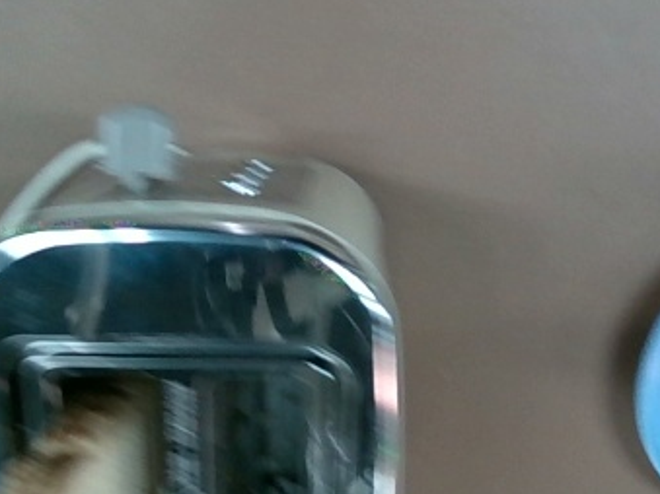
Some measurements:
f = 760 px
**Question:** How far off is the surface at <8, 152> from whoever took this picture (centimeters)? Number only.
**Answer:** 42.9

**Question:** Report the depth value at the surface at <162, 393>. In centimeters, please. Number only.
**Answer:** 26.8

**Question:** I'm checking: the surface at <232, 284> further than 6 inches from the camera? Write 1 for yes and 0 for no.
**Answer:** 1

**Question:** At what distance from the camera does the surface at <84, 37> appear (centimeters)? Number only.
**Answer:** 41.4

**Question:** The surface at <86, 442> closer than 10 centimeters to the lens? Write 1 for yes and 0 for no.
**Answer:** 0

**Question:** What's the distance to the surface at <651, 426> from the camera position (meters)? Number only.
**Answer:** 0.447

